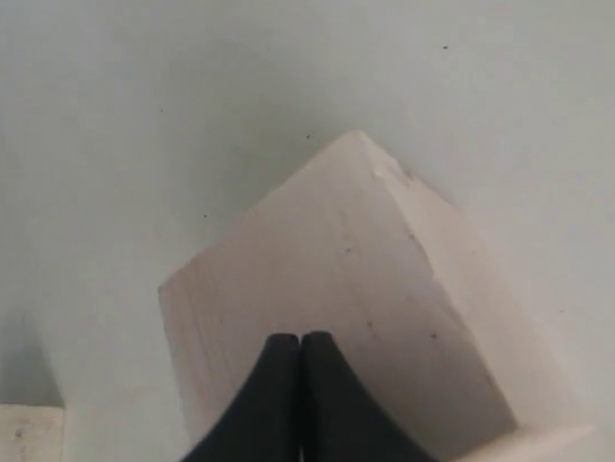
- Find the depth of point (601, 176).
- 18.3 cm
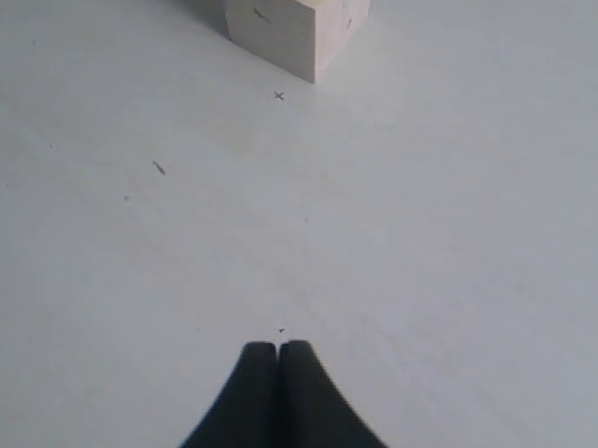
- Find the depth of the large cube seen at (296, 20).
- 39.8 cm
